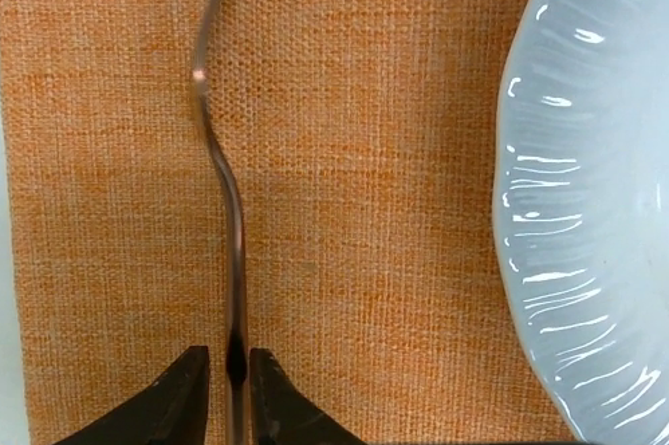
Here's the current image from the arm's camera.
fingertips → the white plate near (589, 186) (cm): 9.4
